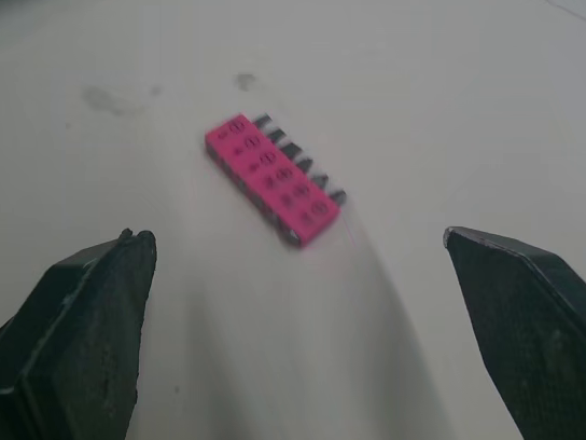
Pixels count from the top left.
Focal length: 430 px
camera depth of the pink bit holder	140 millimeters
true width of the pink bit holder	20 millimeters
